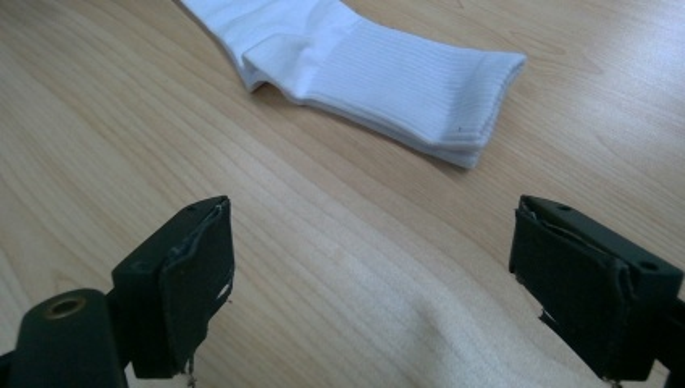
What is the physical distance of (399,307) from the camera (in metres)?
0.149

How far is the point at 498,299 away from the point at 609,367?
0.087 metres

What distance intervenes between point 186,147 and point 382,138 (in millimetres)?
106

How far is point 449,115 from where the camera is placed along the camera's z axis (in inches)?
7.30

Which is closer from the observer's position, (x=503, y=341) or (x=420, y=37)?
(x=503, y=341)

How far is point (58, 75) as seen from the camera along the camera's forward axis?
217 millimetres

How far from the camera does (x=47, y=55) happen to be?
0.225m

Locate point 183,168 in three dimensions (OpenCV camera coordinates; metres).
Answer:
(-0.083, -0.013, 0.183)

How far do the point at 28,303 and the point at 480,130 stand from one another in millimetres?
215

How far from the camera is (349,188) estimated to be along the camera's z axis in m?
0.177

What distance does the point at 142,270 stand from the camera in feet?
0.201

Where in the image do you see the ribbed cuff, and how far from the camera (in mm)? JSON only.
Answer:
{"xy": [404, 80], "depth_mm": 198}

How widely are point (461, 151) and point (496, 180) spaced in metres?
0.025

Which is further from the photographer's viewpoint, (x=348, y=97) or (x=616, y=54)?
(x=616, y=54)

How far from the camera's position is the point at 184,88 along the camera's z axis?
211mm

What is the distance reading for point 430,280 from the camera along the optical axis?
15.5 centimetres

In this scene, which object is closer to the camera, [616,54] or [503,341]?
[503,341]

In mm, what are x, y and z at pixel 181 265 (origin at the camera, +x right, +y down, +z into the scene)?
(-31, 14, 68)
